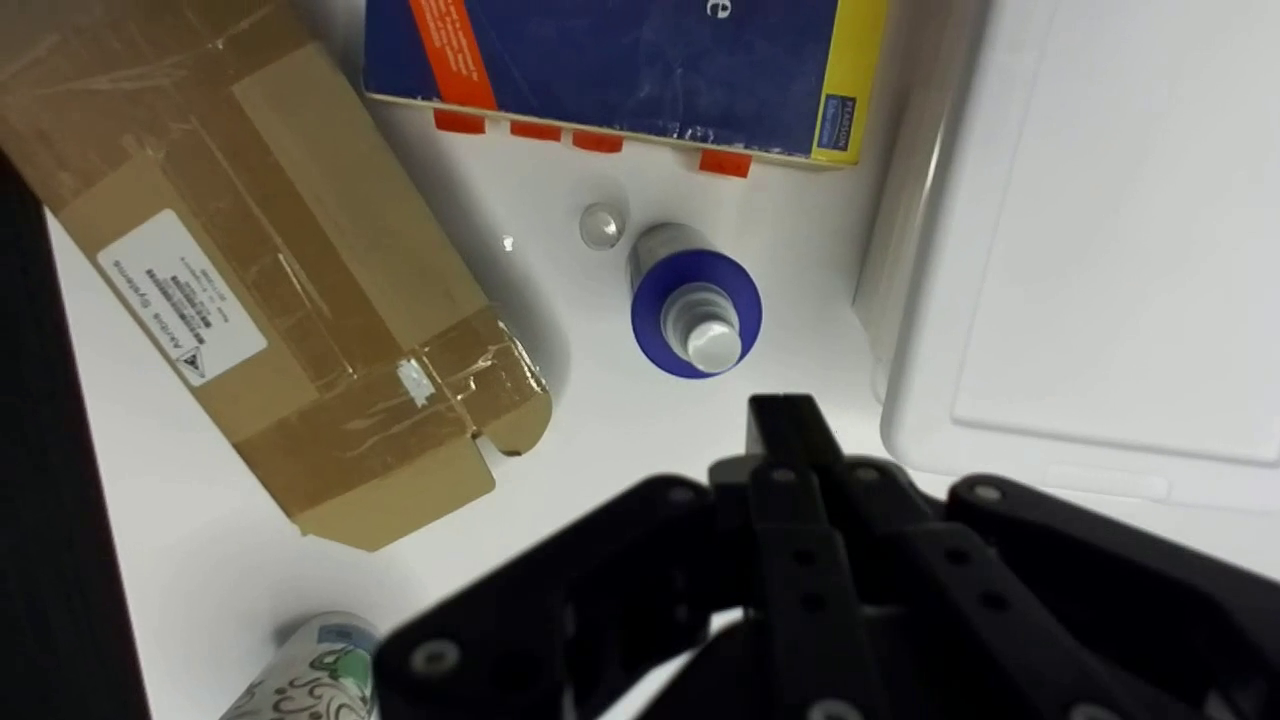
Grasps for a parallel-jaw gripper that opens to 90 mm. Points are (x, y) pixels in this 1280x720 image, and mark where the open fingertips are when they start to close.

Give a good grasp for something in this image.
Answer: [[631, 356], [771, 292]]

